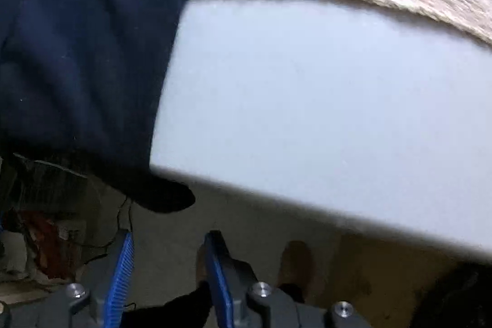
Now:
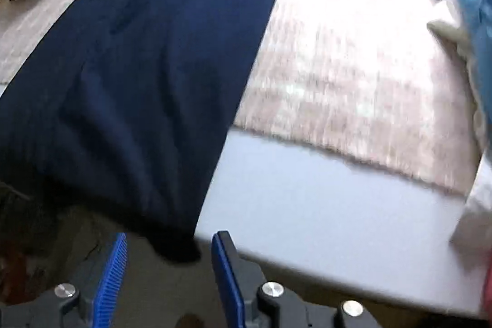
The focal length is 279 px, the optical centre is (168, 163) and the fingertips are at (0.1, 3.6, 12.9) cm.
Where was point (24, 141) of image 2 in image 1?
out of view
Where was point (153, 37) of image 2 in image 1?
out of view
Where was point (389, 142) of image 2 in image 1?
out of view
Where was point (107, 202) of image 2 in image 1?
[53, 143]
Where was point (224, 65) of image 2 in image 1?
out of view
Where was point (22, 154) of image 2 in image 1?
out of view
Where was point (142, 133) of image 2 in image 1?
[77, 44]
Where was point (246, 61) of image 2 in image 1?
out of view
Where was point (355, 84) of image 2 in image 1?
out of view
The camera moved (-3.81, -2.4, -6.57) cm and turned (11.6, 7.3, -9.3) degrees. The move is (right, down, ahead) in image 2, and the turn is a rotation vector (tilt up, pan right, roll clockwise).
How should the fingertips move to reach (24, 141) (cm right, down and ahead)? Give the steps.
Match in image 1: out of view, so can't triangulate
Depth ≈ 25.0 cm
Right of the camera ≈ -14.2 cm
Down from the camera ≈ -2.1 cm
From the fingertips = (right, down, depth) - fingertips = (-14.2, -2.1, 25.0) - (0.1, 3.6, 12.9) = (-14.3, -5.7, 12.1) cm
If I closed now, would that point be between the fingertips? no
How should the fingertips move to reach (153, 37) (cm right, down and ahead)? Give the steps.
Match in image 1: out of view, so can't triangulate
Depth ≈ 23.0 cm
Right of the camera ≈ -1.3 cm
Down from the camera ≈ -11.1 cm
From the fingertips = (right, down, depth) - fingertips = (-1.3, -11.1, 23.0) - (0.1, 3.6, 12.9) = (-1.4, -14.7, 10.1) cm
If I closed now, would that point be between the fingertips? no
